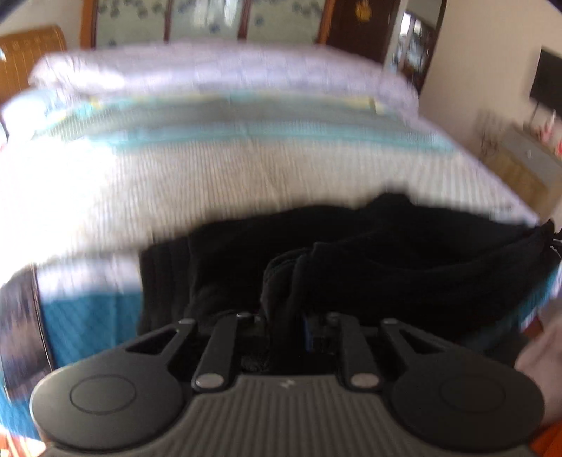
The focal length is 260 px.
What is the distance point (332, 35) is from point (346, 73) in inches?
60.59

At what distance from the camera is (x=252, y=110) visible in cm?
68.9

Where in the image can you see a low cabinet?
[520,158]

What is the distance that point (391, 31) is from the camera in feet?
6.837

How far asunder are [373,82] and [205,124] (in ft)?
3.222

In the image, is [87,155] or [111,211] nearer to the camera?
[111,211]

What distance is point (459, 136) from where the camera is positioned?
1708mm

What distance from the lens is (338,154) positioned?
0.567 m

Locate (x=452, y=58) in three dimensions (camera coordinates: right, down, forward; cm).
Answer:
(139.2, -157.5, 149.0)

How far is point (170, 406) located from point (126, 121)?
2.422 ft

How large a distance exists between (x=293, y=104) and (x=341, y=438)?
2.963ft

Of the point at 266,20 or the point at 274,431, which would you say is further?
the point at 266,20

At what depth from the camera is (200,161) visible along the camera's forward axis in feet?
1.487

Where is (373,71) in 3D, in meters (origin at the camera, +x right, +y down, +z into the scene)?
(0.441, -0.901, 1.114)

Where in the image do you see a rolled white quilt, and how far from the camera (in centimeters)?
(211, 70), 90.2 centimeters

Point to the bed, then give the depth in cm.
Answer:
(211,183), 40.8 cm

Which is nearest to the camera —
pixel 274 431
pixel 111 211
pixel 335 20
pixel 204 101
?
pixel 274 431

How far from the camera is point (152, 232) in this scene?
1.010 ft

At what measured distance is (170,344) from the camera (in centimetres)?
7.5

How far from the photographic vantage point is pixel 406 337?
8.4cm
